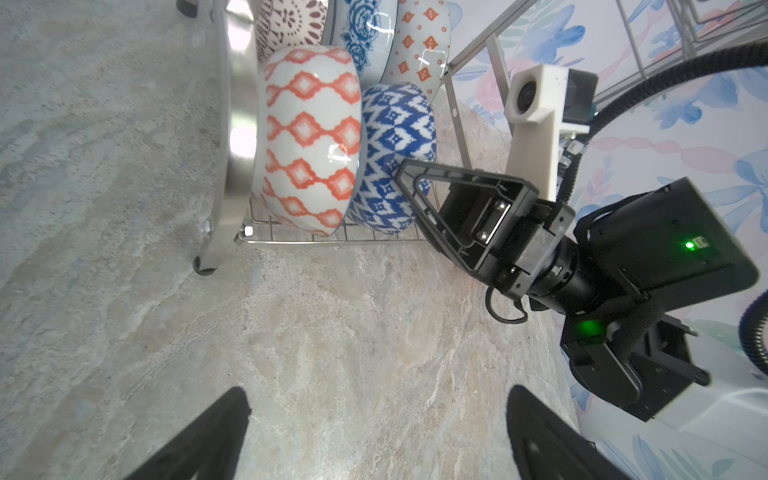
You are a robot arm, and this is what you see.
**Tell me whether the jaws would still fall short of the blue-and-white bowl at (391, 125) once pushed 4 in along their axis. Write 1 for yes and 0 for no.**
1

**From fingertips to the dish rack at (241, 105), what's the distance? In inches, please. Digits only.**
4.5

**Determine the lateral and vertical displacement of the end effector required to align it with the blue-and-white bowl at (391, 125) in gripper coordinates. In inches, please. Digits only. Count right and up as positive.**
[0.3, 2.9]

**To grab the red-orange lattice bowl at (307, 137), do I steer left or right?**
left

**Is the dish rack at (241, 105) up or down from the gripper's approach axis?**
up

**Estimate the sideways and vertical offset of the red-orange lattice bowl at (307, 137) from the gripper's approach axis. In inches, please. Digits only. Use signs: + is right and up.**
[-1.4, 2.8]

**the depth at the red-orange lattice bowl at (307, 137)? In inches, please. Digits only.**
5.3

